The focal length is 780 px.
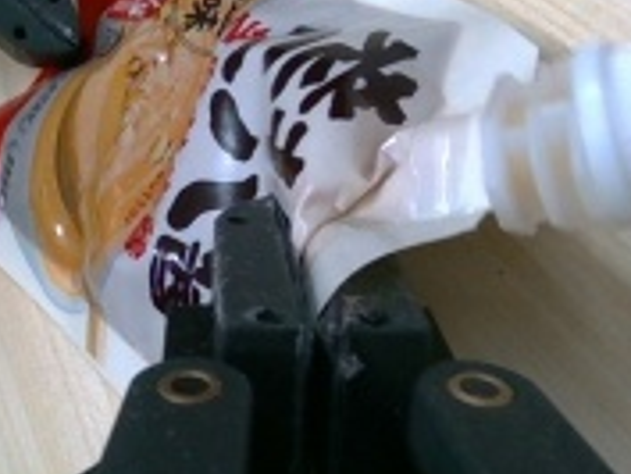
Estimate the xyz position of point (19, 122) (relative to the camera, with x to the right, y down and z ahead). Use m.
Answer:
(-0.066, -0.025, 0.164)

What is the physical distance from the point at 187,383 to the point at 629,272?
0.071m

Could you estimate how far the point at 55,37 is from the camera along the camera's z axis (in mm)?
167

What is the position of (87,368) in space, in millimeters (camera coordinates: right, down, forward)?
(-46, 27, 153)

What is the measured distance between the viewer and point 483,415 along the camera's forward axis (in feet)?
0.223

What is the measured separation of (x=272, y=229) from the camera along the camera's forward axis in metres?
0.094

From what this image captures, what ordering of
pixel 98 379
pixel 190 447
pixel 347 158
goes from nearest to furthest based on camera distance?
pixel 190 447 → pixel 347 158 → pixel 98 379

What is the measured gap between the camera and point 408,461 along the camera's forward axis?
0.076 meters

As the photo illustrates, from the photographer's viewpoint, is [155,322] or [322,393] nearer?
[322,393]

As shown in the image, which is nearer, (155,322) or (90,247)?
(155,322)

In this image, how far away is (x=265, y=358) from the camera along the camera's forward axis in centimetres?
7.6

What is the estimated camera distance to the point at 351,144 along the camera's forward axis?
3.75 inches

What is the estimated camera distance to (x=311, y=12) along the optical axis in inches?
4.77

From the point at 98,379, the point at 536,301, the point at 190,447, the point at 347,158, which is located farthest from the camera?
the point at 98,379

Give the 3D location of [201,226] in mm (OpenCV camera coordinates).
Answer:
(-16, -2, 106)

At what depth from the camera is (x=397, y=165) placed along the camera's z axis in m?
0.094

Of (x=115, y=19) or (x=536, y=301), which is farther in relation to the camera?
(x=115, y=19)

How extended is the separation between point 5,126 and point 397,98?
4.29 inches

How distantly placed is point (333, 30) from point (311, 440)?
0.058m

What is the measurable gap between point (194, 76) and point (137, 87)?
0.017 metres

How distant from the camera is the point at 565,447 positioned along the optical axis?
64 mm

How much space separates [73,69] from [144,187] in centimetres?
6.5
